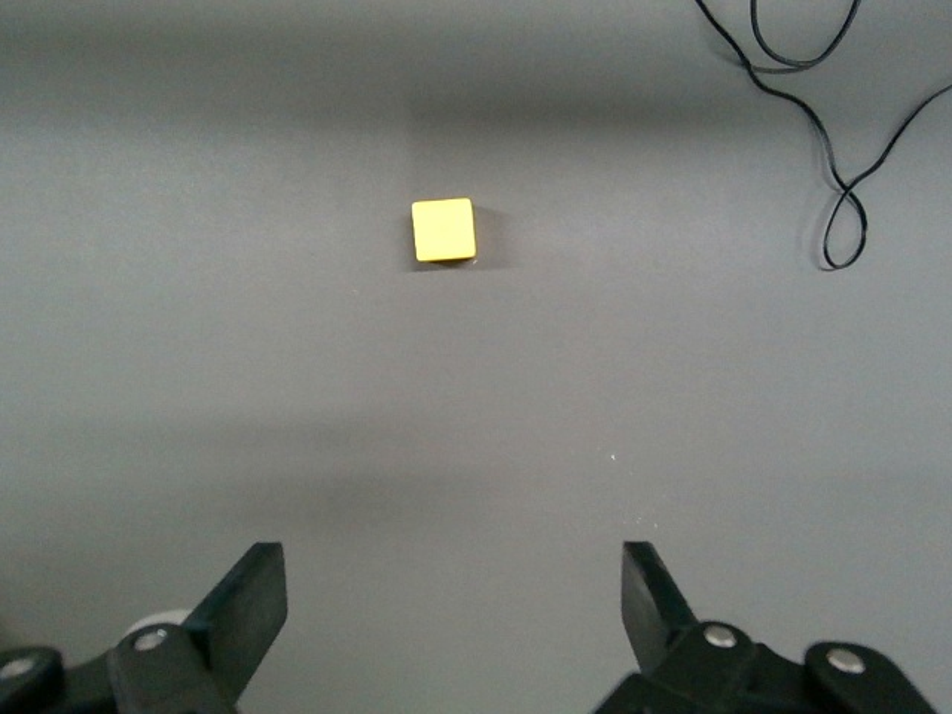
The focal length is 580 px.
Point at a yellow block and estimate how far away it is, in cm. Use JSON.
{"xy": [444, 231], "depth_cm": 49.0}
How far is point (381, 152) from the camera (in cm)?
53.1
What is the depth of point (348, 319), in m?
0.555
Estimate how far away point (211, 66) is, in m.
0.521
